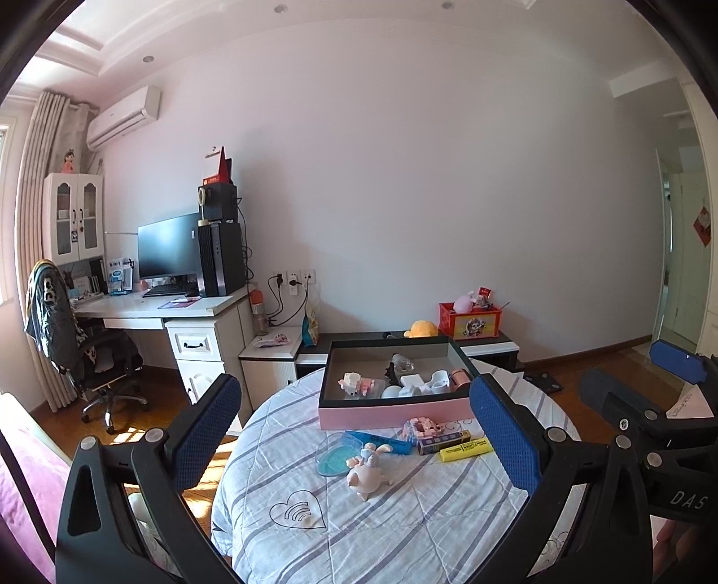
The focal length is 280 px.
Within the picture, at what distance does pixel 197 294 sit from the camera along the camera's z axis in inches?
52.36

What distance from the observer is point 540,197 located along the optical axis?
57.47 inches

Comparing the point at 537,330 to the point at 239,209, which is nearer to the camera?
the point at 239,209

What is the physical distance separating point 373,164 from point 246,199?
0.783 metres

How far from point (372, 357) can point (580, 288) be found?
194.4cm

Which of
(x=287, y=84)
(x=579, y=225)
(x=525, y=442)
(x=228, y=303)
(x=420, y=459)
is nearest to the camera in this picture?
(x=525, y=442)

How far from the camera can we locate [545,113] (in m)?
1.310

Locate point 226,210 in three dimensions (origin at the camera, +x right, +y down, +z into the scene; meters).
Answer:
(-0.678, -0.453, 1.316)

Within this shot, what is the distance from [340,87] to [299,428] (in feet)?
5.794

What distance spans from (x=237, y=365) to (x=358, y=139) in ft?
4.636

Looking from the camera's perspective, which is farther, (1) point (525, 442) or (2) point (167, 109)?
(2) point (167, 109)

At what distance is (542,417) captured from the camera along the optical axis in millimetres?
361

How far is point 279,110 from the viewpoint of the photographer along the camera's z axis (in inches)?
54.51

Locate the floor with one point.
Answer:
[148, 422]

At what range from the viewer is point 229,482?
11.39 inches

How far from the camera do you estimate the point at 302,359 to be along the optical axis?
1.353 metres

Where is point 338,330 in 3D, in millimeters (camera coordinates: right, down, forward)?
(-94, 212, 1681)

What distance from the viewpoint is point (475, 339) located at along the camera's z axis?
1.440 metres
